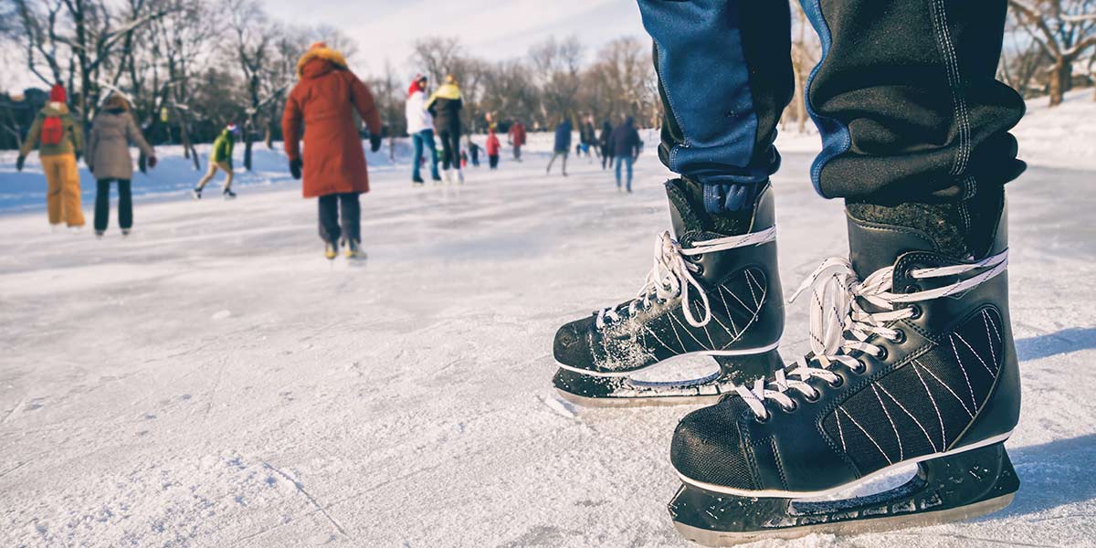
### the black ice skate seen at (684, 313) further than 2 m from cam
No.

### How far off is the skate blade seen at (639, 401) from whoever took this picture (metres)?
0.91 m.

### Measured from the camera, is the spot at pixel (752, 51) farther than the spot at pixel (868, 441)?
Yes.

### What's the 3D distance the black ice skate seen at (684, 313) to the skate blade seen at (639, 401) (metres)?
0.12 m.

